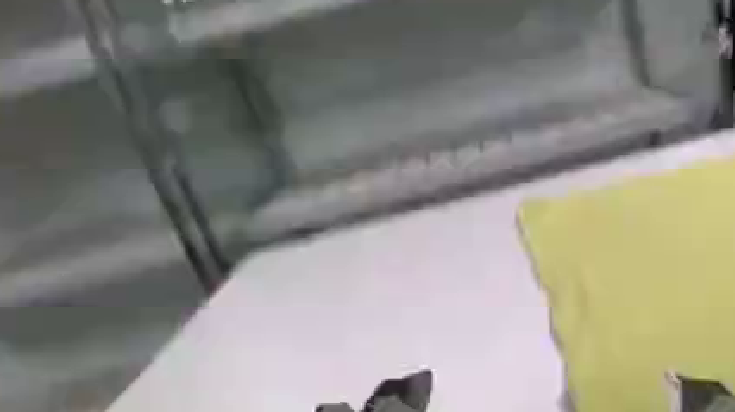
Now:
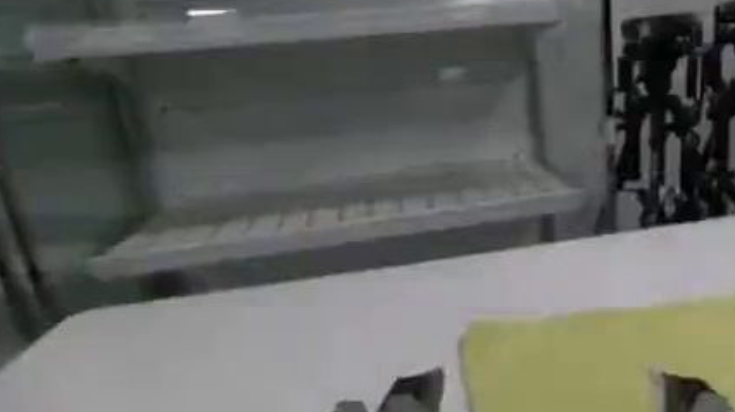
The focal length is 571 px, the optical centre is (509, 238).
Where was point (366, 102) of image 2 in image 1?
[464, 46]
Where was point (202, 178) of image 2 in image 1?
[325, 141]
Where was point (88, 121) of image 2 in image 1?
[226, 99]
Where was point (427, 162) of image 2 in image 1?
[529, 98]
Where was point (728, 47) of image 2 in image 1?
out of view
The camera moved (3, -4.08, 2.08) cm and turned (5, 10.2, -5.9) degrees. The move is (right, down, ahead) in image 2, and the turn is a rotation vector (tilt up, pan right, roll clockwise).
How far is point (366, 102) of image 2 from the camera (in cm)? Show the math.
Same point in image 1: (464, 46)
Lens distortion: small
Without the rotation = (464, 46) rotated by (-5, -10.2, 5.9) degrees = (380, 87)
Shift in y = 87 - 102 = -15 px
Pixels from centre = 87 - 238 = -151 px
Depth = (focal length * move down - pixels from centre * move ahead) / shift = (571 * (-4.08) - (-151) * 2.08) / (-15) = (-2329.68 - (-314.08)) / (-15) = -2015.6 / (-15) = 134.4 cm
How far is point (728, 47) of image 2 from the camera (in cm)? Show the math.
Same point in image 1: out of view, so can't triangulate
Estimated depth ≈ 133.6 cm
